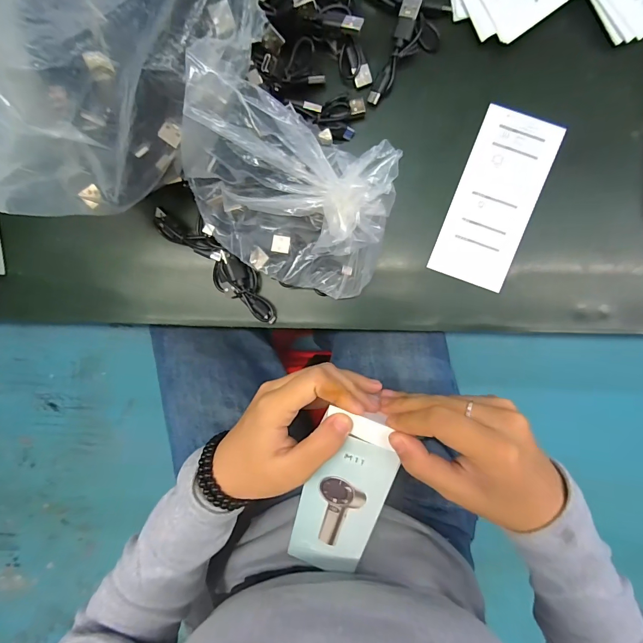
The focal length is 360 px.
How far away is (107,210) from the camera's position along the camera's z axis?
0.233m

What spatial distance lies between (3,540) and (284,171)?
151.3 centimetres

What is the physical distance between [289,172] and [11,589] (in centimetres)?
161.3

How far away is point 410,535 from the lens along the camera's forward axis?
1.146 feet

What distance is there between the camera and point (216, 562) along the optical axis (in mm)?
354

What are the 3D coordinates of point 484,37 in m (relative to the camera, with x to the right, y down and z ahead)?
(0.109, -0.190, 0.244)

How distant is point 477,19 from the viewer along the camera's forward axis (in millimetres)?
243

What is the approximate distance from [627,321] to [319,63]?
11.24 inches

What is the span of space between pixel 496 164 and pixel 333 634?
0.316 meters

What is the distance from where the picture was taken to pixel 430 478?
225 mm

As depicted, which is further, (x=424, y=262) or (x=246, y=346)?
(x=246, y=346)

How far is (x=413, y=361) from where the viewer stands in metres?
0.416

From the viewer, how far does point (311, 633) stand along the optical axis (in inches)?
8.22

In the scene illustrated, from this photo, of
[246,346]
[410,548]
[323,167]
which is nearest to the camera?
[323,167]

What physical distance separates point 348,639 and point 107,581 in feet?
0.683

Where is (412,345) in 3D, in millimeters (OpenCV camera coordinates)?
(104, 28, 415)

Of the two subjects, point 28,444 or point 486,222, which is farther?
point 28,444

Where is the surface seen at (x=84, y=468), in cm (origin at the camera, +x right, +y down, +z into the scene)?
(-72.7, 45.0, 112.1)

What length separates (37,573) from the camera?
3.729ft

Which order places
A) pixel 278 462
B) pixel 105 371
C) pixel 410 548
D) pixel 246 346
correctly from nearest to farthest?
pixel 278 462 → pixel 410 548 → pixel 246 346 → pixel 105 371

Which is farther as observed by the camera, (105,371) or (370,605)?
(105,371)

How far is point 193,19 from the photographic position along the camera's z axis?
7.30 inches
